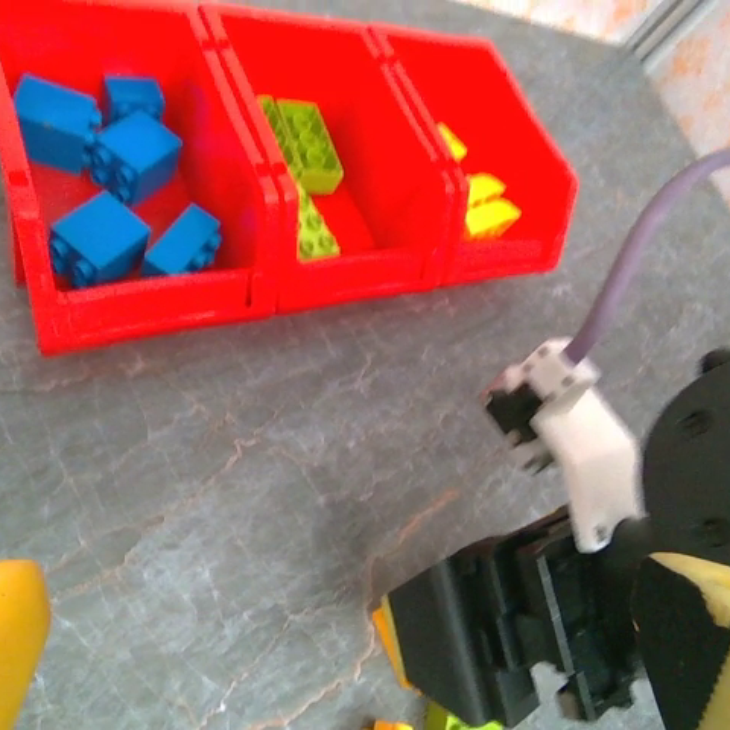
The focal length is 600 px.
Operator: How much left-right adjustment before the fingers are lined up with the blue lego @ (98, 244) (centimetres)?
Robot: About 11.9 cm to the left.
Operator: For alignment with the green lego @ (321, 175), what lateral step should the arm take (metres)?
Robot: About 0.011 m to the left, I think.
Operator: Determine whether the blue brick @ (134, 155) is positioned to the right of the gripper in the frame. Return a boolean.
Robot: False
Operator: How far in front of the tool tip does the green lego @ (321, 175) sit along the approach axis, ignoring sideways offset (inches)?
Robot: Roughly 13.6 in.
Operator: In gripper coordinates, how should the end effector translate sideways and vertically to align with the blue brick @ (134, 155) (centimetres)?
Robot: Move 11.2 cm to the left and 3.4 cm up.
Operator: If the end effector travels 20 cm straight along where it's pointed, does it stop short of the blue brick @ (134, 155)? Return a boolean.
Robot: True
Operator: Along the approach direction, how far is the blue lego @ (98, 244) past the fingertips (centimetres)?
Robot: 22.2 cm forward.
